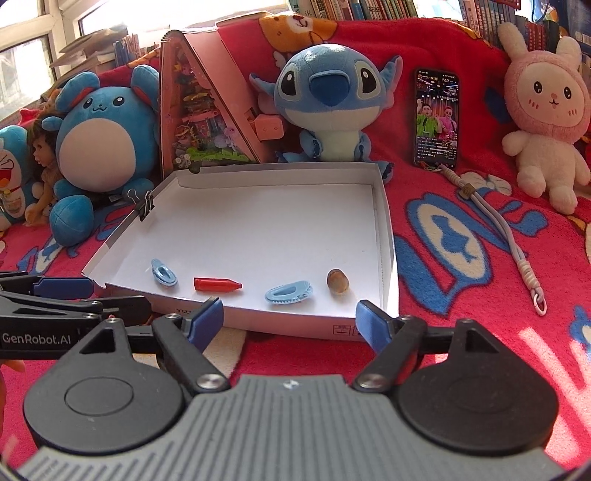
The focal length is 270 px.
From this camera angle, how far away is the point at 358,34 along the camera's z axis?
0.345m

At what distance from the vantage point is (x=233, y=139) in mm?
355

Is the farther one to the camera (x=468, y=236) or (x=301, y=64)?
(x=301, y=64)

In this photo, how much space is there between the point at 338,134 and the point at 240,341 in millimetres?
271

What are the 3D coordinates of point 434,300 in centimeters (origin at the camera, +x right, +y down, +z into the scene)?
(12.3, 5.6, 21.1)

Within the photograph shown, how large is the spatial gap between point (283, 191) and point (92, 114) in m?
0.328

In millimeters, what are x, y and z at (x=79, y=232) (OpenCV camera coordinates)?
(-313, -4, 317)

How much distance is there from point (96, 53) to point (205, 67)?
1.020ft

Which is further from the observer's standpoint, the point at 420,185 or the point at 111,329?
the point at 420,185

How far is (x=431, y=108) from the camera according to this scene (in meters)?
0.362

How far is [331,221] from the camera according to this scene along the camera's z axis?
30.5 centimetres

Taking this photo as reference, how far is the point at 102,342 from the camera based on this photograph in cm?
7.1

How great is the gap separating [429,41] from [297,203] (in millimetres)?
340

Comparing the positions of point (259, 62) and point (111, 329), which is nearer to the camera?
point (111, 329)

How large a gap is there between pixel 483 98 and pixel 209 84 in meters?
0.439

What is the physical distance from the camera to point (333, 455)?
0.035m

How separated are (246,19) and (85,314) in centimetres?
47.1

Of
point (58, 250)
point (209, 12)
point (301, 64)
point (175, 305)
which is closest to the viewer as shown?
point (175, 305)

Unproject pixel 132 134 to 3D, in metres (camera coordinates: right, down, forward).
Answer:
(-0.242, -0.153, 0.349)

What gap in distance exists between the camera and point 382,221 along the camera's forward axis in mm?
275

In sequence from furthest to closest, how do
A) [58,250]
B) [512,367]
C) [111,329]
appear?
[58,250]
[111,329]
[512,367]

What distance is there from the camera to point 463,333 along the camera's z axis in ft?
0.243

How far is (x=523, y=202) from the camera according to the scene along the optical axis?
11.11 inches
